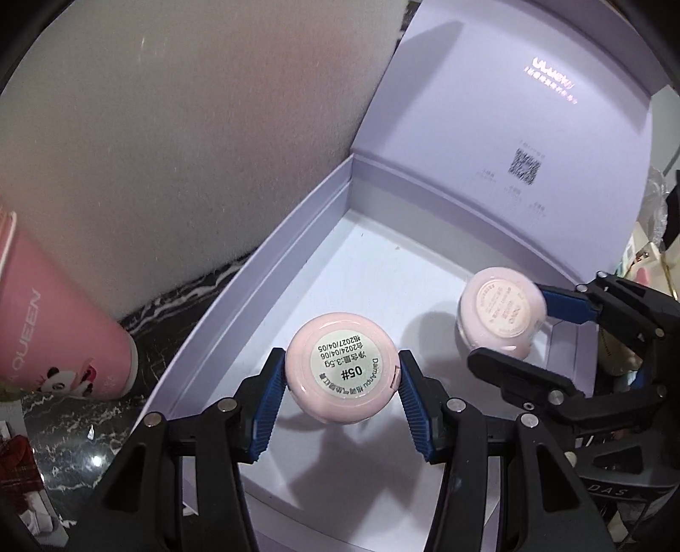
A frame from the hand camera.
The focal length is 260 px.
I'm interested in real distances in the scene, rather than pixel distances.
Give me the direct distance from the spot at pixel (x=225, y=314) to the spot at pixel (x=147, y=129).
10.2 cm
In terms of distance to the camera, which is greater: the spot at pixel (x=462, y=170) or the spot at pixel (x=230, y=458)?
the spot at pixel (x=462, y=170)
please estimate depth for the spot at pixel (x=461, y=431)
6.2 cm
How much distance separates the camera from the spot at pixel (x=318, y=110)?
13.0 cm
distance camera the spot at pixel (x=274, y=370)
9.6 cm
